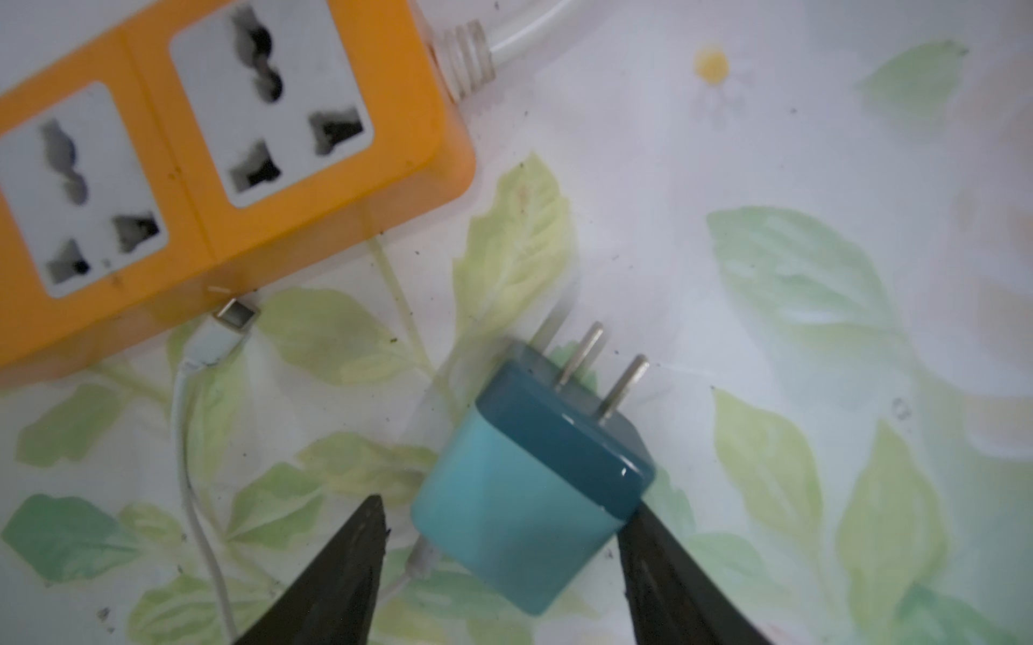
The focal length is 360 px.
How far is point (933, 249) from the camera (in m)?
0.09
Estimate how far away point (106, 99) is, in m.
0.07
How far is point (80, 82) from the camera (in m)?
0.07
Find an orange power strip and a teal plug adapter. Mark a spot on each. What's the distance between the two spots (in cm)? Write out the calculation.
Orange power strip: pixel (238, 135), depth ≈ 7.3 cm
Teal plug adapter: pixel (543, 473), depth ≈ 8.1 cm
Offset across the image ≈ 9.2 cm
Depth offset = 8.1 - 7.3 = 0.8 cm
Total distance = sqrt(offset across the image^2 + depth offset^2) = sqrt(9.2^2 + 0.8^2) = 9.2 cm
